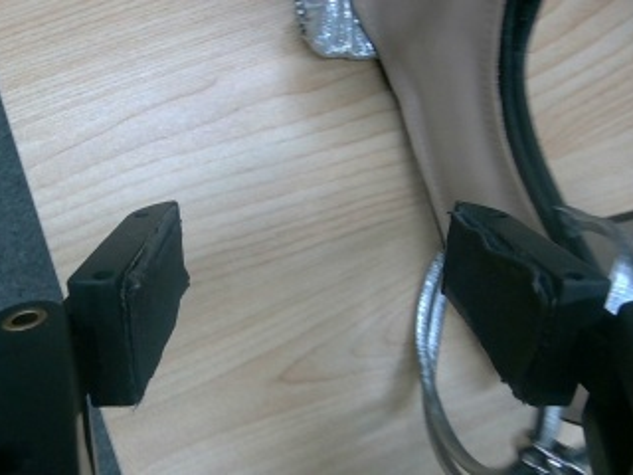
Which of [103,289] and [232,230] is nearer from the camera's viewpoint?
[103,289]

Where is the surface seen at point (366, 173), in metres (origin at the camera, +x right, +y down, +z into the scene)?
(0.022, -0.028, 0.190)

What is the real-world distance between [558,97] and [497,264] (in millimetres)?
158

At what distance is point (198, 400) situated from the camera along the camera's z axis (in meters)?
0.168

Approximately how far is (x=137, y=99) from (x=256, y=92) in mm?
52

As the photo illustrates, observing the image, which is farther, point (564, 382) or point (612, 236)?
point (612, 236)

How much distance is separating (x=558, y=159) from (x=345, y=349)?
12.9 cm

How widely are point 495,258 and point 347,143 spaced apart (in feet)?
0.377

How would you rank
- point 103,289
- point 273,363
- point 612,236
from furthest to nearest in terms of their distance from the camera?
point 273,363 > point 612,236 > point 103,289

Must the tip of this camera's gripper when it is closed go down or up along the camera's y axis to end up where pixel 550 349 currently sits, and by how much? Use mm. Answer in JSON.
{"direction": "down", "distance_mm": 17}

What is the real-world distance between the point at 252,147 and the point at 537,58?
0.461 feet

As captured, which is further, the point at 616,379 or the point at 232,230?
the point at 232,230

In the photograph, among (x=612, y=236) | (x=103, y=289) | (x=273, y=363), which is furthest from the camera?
(x=273, y=363)

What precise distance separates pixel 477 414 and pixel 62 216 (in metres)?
0.191

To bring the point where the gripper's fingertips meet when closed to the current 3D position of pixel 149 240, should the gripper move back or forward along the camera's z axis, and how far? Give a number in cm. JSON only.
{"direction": "back", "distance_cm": 2.7}

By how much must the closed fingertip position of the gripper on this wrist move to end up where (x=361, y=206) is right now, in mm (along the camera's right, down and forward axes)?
(18, -15, 75)

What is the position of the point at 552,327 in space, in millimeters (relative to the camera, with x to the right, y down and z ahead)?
(40, 15, 75)

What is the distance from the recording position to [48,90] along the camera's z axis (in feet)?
0.587

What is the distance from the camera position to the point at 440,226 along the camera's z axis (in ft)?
0.622

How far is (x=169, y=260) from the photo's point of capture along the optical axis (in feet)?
0.306

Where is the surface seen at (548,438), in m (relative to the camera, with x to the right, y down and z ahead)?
(0.093, 0.081, 0.180)

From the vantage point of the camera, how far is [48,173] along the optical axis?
0.173 metres

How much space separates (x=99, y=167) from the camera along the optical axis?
6.94 inches

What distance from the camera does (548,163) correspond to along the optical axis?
201 millimetres

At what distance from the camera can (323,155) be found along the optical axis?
189mm

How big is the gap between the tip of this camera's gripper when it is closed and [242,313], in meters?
0.076

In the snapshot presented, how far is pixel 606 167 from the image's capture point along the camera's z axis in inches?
8.05
